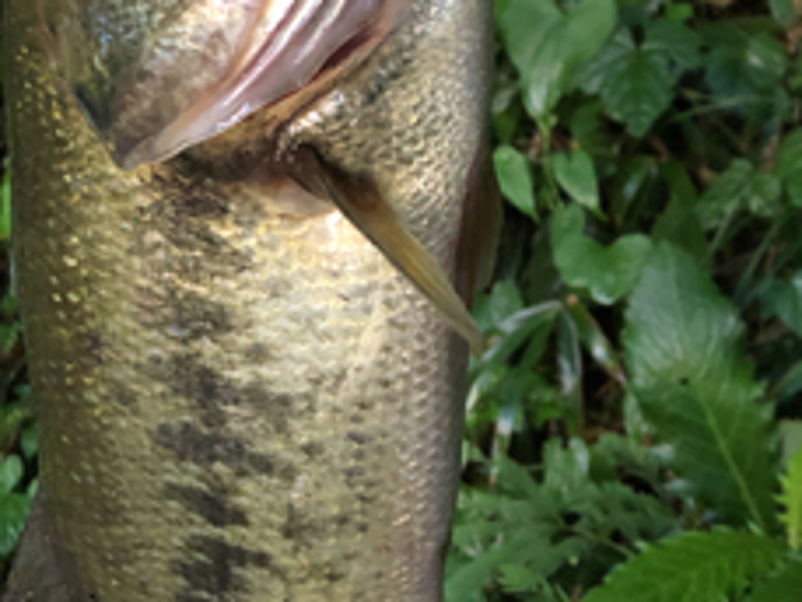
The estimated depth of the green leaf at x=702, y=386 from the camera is 0.360 m.
